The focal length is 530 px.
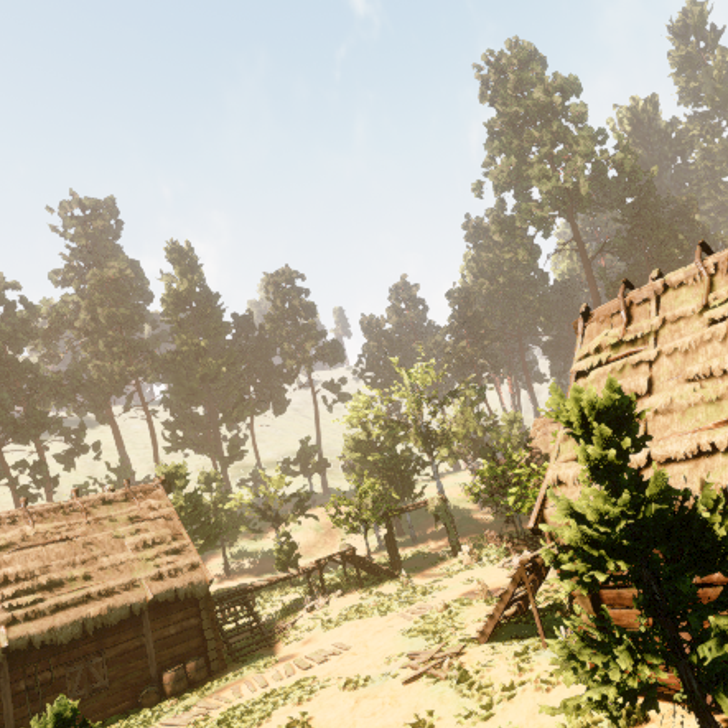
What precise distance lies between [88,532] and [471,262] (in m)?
63.1

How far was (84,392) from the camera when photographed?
54.7m

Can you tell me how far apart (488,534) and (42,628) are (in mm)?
22580

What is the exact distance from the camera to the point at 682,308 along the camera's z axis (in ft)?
35.1

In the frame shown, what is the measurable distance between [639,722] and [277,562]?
25847 millimetres

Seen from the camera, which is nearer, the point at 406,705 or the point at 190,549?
the point at 406,705

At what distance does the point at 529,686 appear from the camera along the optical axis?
1101cm

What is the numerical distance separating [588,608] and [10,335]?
187ft

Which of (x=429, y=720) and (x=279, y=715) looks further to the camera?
(x=279, y=715)

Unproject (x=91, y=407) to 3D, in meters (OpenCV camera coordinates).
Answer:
(-27.10, 4.54, 56.76)

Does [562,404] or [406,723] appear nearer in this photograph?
[562,404]

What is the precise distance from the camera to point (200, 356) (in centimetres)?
6104

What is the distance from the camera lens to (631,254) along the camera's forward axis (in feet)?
200

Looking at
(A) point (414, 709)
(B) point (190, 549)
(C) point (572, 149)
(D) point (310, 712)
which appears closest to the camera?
(A) point (414, 709)

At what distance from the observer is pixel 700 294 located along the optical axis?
35.1 ft

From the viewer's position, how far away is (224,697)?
16749mm

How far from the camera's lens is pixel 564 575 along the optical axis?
6728 millimetres

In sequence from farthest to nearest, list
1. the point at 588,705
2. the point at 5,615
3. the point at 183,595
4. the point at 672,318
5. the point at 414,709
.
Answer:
the point at 183,595, the point at 5,615, the point at 414,709, the point at 672,318, the point at 588,705

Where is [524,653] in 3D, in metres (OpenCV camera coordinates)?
(3.98, 7.10, 12.37)

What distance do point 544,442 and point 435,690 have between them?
54.2ft

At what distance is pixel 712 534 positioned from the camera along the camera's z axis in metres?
6.11

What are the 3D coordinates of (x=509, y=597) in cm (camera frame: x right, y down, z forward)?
(385, 609, 1322)

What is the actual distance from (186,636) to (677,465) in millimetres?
18628
